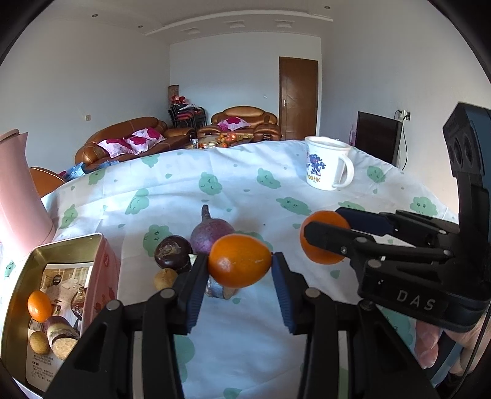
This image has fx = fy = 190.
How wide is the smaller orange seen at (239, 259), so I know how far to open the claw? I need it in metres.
Around 0.038 metres.
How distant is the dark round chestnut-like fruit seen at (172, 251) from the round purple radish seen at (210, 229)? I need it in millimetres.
Around 48 millimetres.
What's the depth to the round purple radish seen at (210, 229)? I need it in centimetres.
Around 18.7 centimetres.
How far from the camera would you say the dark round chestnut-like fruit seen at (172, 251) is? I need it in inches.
Around 7.4 inches.
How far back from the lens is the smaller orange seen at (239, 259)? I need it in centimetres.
Around 10.5 centimetres.
